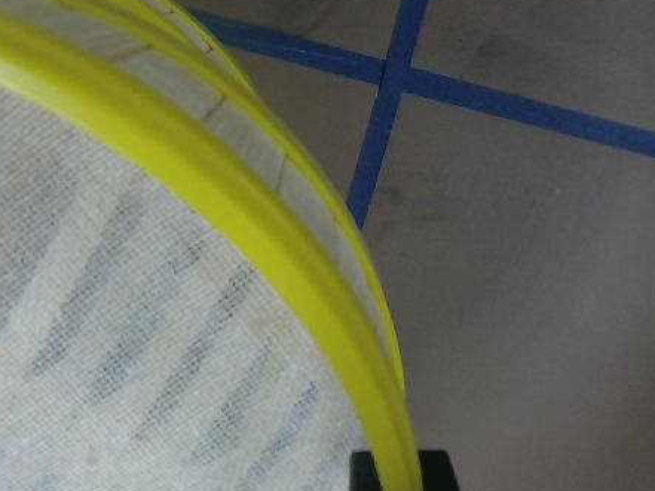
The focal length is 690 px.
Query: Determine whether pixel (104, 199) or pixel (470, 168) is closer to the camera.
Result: Pixel (104, 199).
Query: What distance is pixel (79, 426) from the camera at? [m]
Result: 0.157 metres.
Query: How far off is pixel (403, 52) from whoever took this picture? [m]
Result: 0.267 metres.
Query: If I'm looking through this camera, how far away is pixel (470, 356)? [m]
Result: 0.318 metres.
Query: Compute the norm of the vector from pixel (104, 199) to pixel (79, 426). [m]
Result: 0.055 metres.
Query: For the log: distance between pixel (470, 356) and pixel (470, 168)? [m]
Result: 0.091 metres.
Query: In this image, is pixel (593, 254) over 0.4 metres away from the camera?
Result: No.
